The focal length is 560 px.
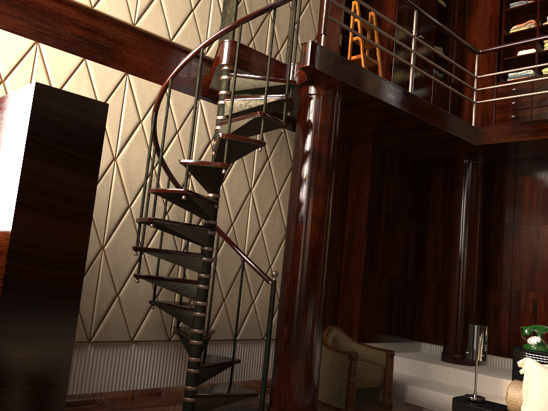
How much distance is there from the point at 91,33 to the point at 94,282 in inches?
64.0

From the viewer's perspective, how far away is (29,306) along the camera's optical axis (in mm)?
2070

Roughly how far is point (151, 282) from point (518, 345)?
3424 mm

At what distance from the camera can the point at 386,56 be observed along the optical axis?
520 cm

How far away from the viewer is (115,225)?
3649 millimetres

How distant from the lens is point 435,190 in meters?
5.87

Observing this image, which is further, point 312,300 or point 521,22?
point 521,22

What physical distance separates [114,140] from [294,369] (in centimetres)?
187

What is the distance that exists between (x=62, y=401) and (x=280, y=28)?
3546 mm

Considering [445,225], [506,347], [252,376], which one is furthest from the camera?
[445,225]

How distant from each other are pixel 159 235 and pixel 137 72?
1.15 meters

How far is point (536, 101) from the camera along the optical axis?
5405 millimetres

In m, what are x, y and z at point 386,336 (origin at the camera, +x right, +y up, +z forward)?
(1.06, -1.24, 5.31)

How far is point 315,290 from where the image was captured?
11.8 feet

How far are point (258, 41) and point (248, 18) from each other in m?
1.37

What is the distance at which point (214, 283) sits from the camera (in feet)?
13.8

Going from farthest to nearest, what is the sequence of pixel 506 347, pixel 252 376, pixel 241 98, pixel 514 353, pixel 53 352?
pixel 506 347, pixel 252 376, pixel 241 98, pixel 514 353, pixel 53 352

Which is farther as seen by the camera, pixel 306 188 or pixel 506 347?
pixel 506 347

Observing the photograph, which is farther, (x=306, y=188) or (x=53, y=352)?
(x=306, y=188)

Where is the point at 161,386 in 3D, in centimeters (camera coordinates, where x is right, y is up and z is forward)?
(-78, -126, 390)

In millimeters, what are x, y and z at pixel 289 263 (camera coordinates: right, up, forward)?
(98, -379, 3649)

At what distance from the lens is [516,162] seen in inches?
209

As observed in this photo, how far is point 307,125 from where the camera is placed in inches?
147
